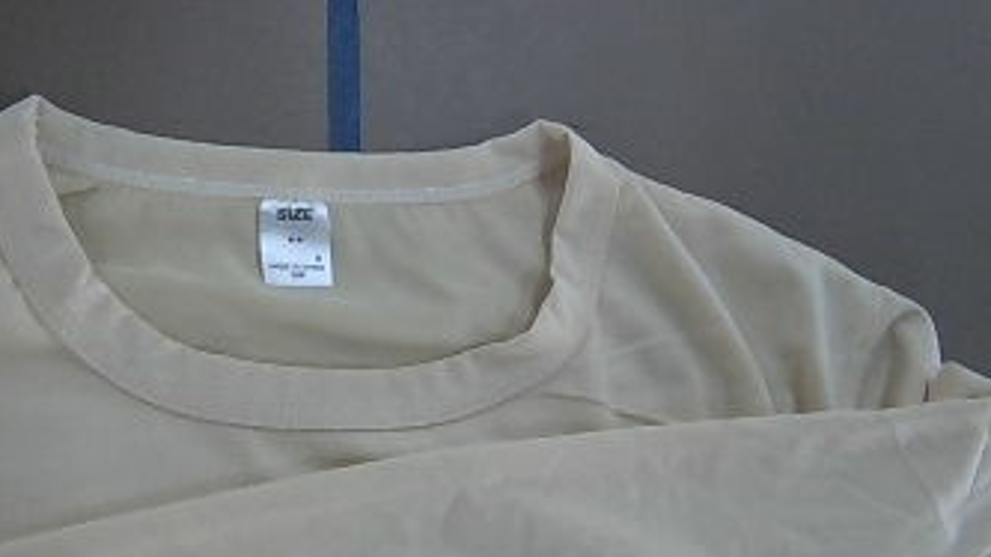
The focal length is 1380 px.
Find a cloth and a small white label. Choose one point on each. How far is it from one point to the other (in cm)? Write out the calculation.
Cloth: at (4, 546), depth ≈ 33.9 cm
Small white label: at (296, 230), depth ≈ 39.7 cm
Gap in the image plane ≈ 9.9 cm
Depth gap = 39.7 − 33.9 = 5.8 cm
Straight-line distance = √(gap in the image plane² + depth gap²) = √(9.9² + 5.8²) = 11.5 cm
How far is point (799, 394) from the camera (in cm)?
44.2
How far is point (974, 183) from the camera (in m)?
0.507
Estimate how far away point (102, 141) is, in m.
0.383
